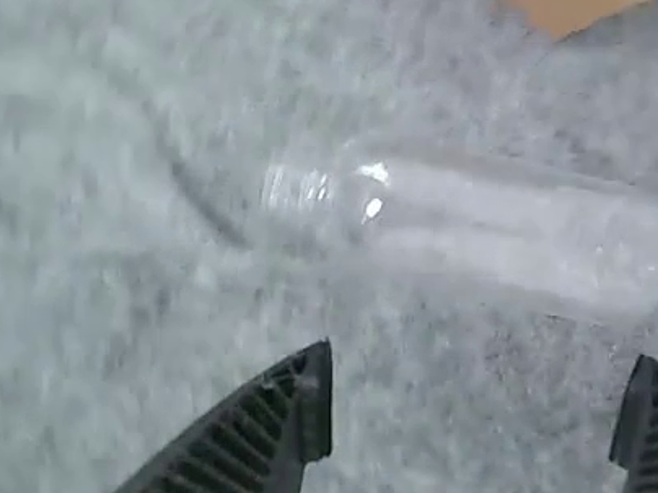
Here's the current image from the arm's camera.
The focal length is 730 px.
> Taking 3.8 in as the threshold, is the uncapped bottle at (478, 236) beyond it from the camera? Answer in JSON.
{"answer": true}
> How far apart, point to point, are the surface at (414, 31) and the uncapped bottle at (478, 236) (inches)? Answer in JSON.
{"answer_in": 2.6}
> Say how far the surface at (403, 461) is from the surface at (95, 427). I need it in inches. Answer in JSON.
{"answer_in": 3.5}
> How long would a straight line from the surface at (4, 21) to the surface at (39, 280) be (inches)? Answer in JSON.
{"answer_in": 2.8}
